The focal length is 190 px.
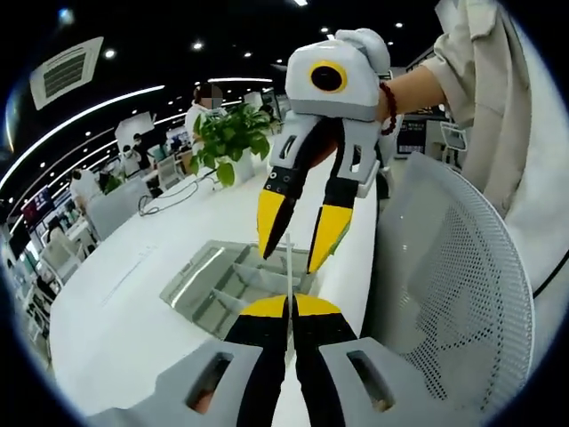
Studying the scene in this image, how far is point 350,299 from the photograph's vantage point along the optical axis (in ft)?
0.724

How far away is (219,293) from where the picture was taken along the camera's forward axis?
0.705 ft

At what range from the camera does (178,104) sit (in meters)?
4.168

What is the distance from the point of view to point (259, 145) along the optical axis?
658 mm

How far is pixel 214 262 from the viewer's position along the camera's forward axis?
30.7 cm

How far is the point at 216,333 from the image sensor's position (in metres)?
0.209

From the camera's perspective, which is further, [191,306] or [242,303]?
[191,306]

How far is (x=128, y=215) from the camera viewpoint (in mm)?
833

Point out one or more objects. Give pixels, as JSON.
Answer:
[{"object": "divider", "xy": [289, 261]}]

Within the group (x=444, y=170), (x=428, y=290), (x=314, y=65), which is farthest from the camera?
(x=444, y=170)

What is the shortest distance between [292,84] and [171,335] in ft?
1.184

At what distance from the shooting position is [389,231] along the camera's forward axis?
0.279 m

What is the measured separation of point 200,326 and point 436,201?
327mm

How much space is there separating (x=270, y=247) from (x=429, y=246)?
0.180 m

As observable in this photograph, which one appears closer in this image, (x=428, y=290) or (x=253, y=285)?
(x=428, y=290)

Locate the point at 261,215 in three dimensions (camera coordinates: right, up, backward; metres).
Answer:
(-0.020, -0.002, -0.137)

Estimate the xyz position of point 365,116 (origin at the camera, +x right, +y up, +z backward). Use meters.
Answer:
(0.062, 0.077, -0.127)

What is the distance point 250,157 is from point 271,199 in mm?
658
